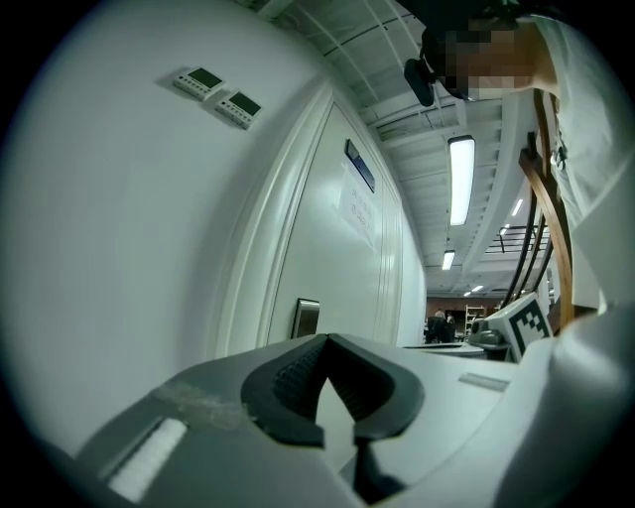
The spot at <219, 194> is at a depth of 207 millimeters.
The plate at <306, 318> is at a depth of 331 millimeters.
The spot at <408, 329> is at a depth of 1429 millimeters.
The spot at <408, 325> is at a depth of 1425 millimeters.
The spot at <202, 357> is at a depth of 166 millimeters.
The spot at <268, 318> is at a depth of 265 millimeters.
